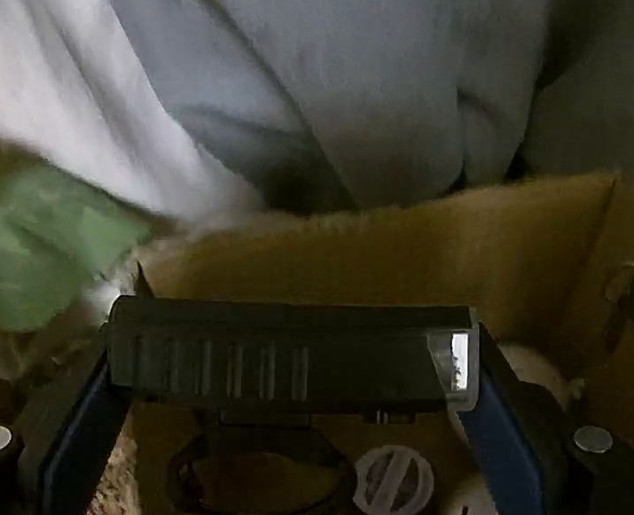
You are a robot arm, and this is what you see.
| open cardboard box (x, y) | <386, 244> |
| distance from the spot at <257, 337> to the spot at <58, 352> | 28.6 centimetres. |
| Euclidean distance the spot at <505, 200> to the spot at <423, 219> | 3.9 centimetres. |
